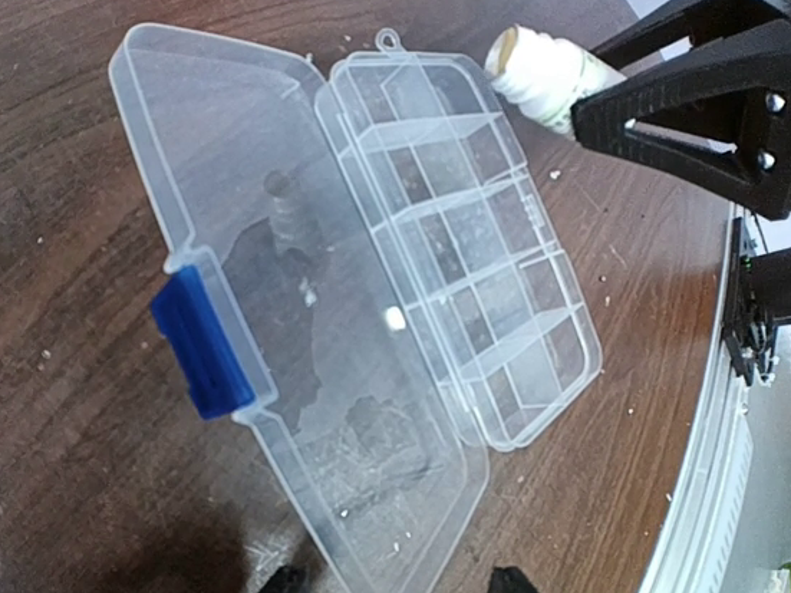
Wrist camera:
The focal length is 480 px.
(1) Does the blue latch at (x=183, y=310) miss out on being the more distant of it and the bottle at (x=543, y=73) from the lens?
Solution: yes
(2) A robot ignoring depth compares the image sizes of the blue latch and the bottle at (x=543, y=73). Would it overestimate or underestimate the true size of the bottle at (x=543, y=73) relative to the blue latch?
Solution: underestimate
(3) Would pushing the blue latch to the left, as seen from the camera, move it toward the bottle at (x=543, y=73)?
Solution: no
(4) Would cropping away the left half of this picture keep the blue latch in view?
Solution: no
